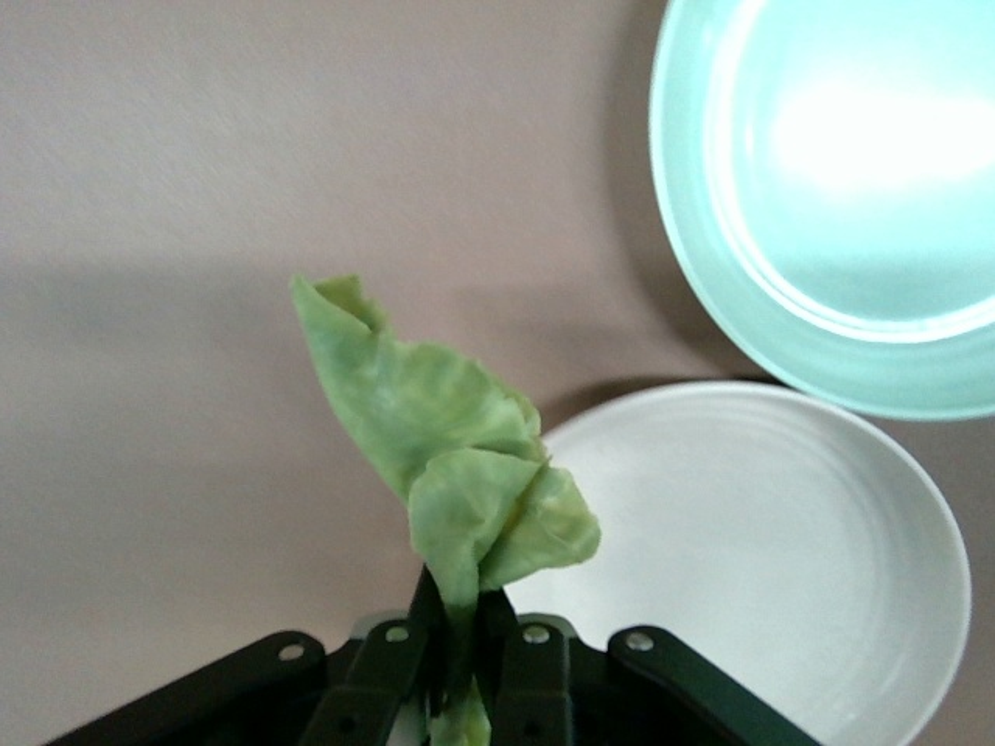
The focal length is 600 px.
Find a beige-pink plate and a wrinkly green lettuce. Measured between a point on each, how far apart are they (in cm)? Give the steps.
Beige-pink plate: pixel (779, 558), depth ≈ 23.5 cm
Wrinkly green lettuce: pixel (426, 420), depth ≈ 12.9 cm
Difference in the image plane ≈ 13.9 cm
Depth difference = 23.5 - 12.9 = 10.6 cm
Straight-line distance = √(difference in the image plane² + depth difference²) = √(13.9² + 10.6²) = 17.5 cm
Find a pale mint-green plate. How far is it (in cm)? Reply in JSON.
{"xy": [731, 317], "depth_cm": 19.7}
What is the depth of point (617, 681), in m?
0.103
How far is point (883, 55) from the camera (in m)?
0.190
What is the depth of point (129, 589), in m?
0.257
